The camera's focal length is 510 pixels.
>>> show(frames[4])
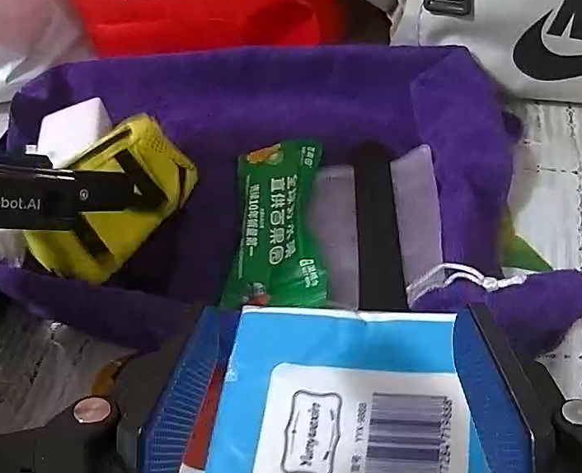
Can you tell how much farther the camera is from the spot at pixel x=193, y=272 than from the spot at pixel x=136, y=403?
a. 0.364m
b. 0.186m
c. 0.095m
b

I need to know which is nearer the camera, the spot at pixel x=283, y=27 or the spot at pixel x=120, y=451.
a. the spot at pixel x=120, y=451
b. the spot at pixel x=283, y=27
a

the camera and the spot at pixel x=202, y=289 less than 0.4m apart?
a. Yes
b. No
a

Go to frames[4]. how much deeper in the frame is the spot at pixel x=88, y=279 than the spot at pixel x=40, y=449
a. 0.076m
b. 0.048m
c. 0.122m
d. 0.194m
d

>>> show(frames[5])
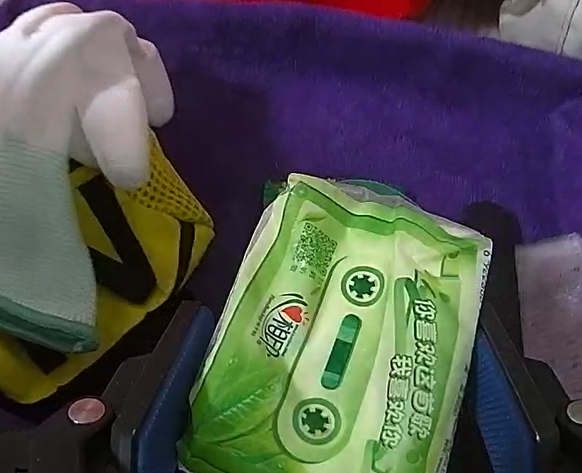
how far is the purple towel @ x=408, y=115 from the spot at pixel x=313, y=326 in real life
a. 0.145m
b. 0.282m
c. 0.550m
a

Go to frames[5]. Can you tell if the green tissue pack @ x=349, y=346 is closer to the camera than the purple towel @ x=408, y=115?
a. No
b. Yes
b

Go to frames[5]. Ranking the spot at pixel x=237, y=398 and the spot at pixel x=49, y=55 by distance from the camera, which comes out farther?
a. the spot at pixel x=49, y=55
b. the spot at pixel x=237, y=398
a

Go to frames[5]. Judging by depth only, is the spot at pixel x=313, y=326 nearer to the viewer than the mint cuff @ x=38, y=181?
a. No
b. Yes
b

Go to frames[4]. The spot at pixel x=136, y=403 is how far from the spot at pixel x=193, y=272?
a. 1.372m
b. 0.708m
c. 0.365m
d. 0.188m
d

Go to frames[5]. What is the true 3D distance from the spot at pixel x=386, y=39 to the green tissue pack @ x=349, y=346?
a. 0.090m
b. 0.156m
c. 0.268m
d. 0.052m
b

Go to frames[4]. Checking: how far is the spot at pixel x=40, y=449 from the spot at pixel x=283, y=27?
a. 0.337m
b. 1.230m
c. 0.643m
a

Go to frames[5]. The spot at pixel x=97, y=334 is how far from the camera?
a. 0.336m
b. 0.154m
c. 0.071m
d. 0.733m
b

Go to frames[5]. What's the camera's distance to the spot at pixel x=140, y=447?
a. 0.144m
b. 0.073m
b

